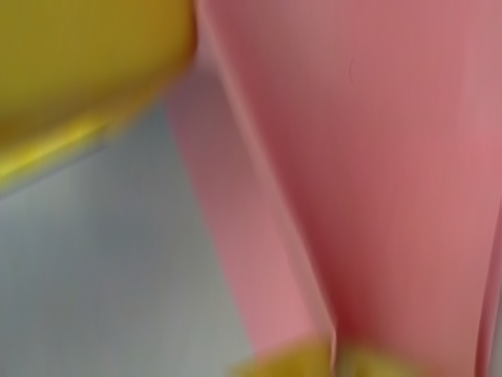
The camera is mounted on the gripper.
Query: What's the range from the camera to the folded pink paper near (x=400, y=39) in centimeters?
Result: 9.3 cm.
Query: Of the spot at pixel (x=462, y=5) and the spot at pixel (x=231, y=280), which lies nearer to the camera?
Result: The spot at pixel (x=462, y=5).
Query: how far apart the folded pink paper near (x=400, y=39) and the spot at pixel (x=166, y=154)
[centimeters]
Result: 7.9 cm.
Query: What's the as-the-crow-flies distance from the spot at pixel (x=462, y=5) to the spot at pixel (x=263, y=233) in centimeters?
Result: 6.0 cm.
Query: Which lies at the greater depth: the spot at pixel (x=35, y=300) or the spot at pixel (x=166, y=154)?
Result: The spot at pixel (x=35, y=300).
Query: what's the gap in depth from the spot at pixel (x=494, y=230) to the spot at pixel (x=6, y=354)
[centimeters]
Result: 17.0 cm.
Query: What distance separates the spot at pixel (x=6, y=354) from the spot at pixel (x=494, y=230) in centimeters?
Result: 22.6 cm.
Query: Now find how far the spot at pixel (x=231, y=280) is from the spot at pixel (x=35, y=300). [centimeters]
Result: 12.7 cm.
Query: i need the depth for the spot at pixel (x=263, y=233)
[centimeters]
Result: 12.0 cm.
